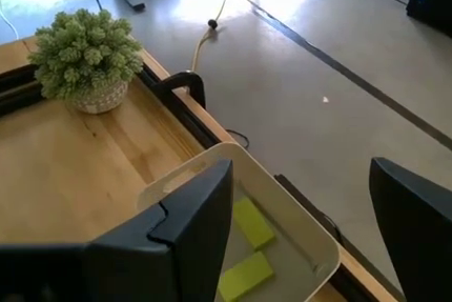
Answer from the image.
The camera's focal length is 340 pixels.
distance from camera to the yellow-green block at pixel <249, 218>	427 mm
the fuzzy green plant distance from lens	455 mm
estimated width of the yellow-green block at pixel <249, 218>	31 mm
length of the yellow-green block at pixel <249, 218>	64 mm
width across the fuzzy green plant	127 mm
